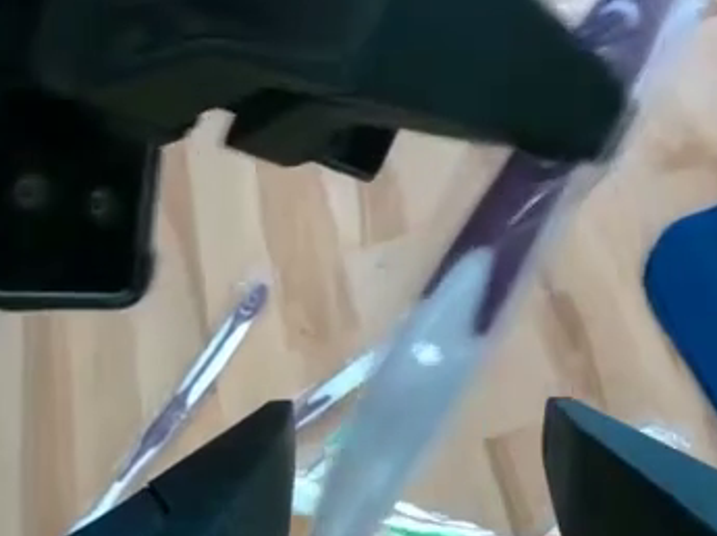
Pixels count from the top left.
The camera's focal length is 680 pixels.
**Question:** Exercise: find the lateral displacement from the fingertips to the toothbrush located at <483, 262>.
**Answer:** 7 mm right

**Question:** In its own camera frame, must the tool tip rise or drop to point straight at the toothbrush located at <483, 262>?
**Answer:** Up

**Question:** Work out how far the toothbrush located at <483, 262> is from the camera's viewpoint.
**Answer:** About 103 mm

